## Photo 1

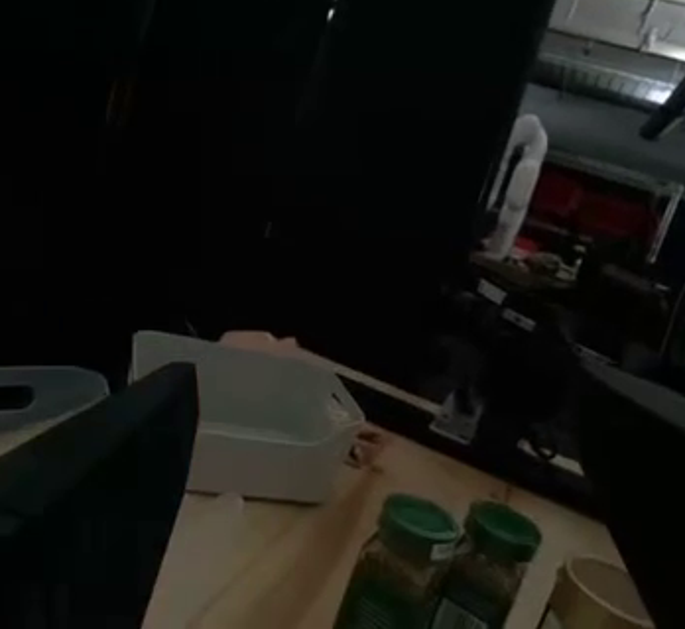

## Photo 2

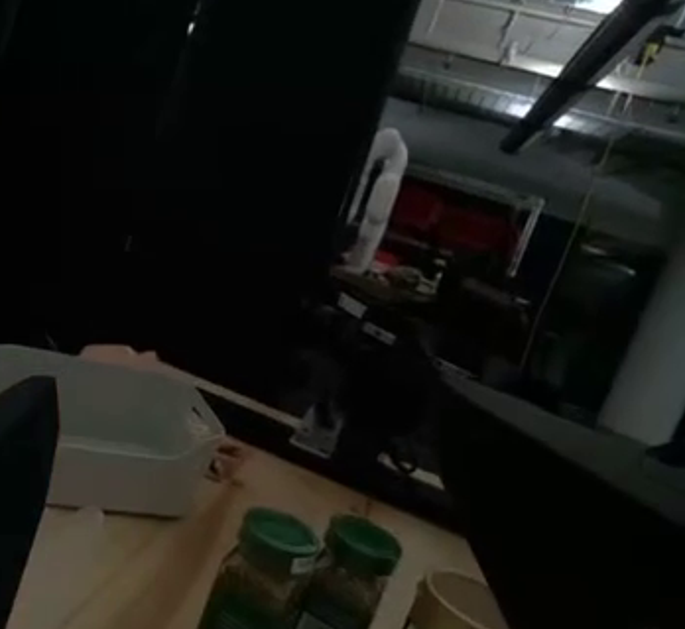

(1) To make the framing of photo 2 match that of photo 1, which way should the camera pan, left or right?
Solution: Left.
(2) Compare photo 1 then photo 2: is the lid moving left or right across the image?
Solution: Left.
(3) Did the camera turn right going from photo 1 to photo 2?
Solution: Yes.
